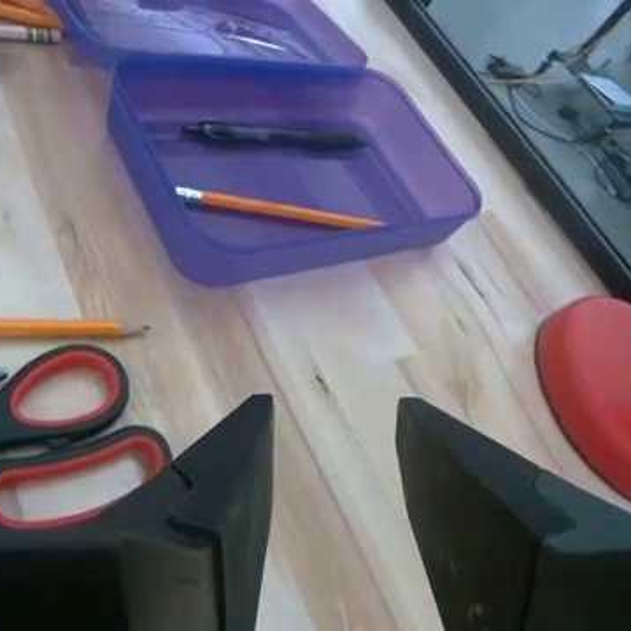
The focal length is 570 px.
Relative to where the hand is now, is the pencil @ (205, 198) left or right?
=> left
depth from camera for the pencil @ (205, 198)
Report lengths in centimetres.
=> roughly 31.5 centimetres
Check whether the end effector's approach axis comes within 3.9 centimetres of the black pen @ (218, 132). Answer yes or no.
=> no
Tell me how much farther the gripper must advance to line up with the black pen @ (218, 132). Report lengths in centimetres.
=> roughly 27.1 centimetres
